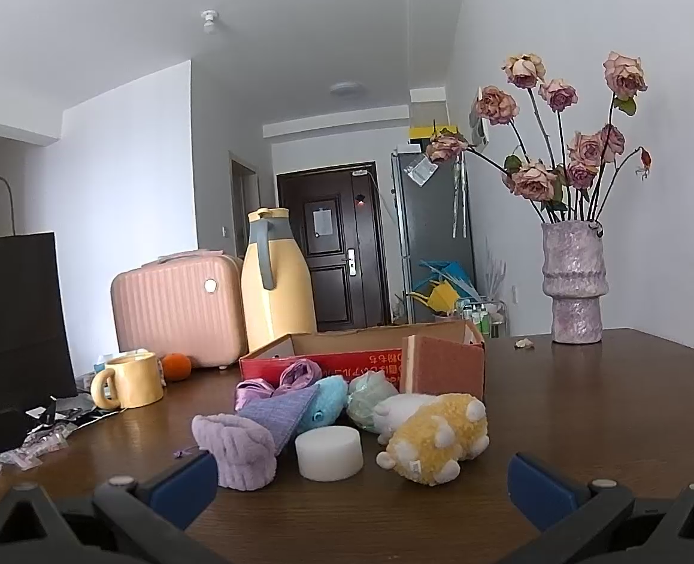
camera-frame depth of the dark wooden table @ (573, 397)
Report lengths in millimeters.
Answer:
488 mm.
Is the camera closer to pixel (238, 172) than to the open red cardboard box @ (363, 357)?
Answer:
Nope.
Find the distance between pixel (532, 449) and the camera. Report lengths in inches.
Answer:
14.4 in.
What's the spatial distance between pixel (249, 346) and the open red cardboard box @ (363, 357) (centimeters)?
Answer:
37.0 cm.
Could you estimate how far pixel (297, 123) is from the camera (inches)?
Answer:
191.8 in.
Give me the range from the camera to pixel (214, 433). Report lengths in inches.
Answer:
14.1 in.
